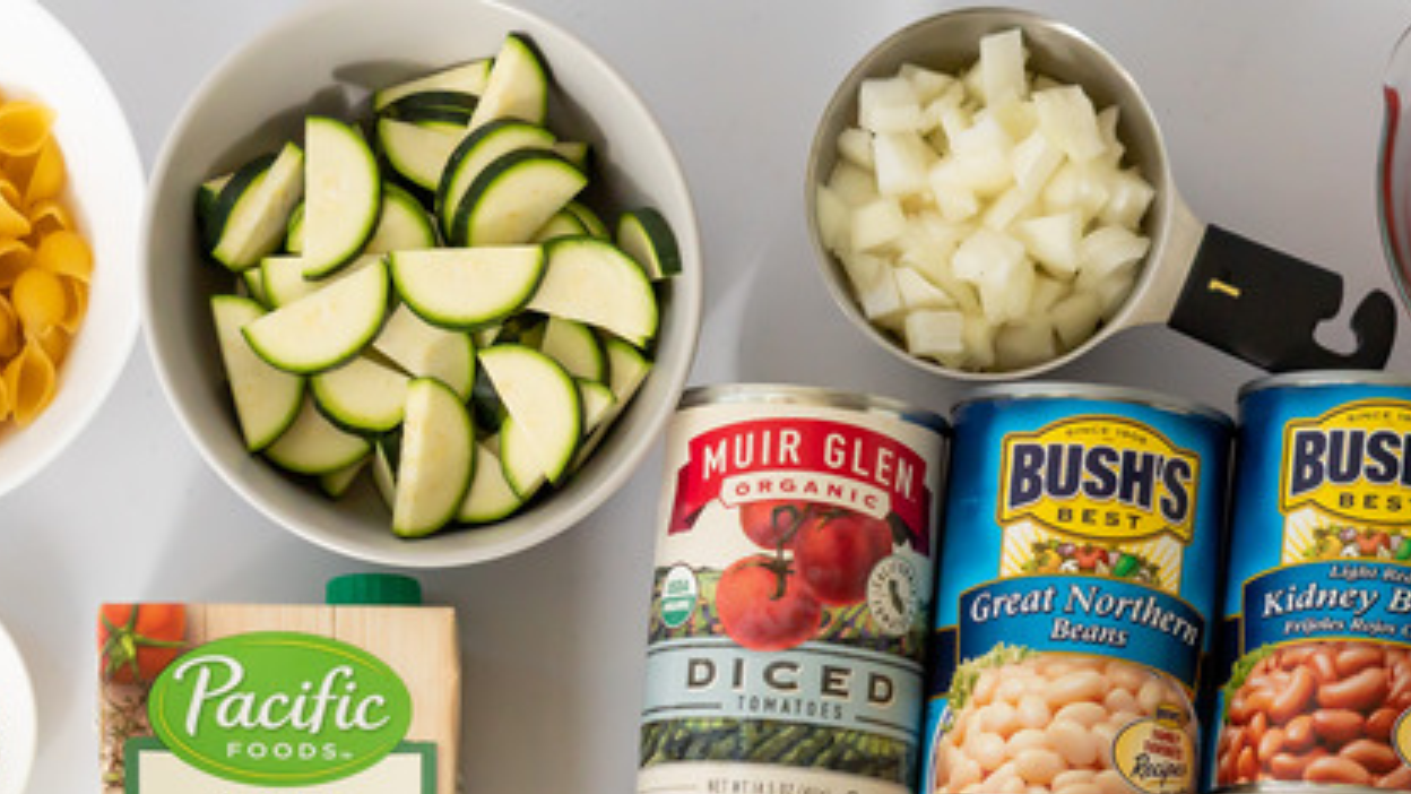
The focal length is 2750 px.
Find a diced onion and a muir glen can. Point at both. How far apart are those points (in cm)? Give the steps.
Diced onion: at (985, 212), depth ≈ 68.6 cm
Muir glen can: at (788, 622), depth ≈ 65.6 cm
Difference across the image ≈ 11.5 cm
Depth difference = 68.6 - 65.6 = 3.0 cm
Straight-line distance = √(difference across the image² + depth difference²) = √(11.5² + 3.0²) = 11.9 cm
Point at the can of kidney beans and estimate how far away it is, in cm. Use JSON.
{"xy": [1361, 612], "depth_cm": 65.0}
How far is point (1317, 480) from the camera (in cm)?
65.5
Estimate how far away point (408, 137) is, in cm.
69.1
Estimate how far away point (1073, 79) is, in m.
0.702
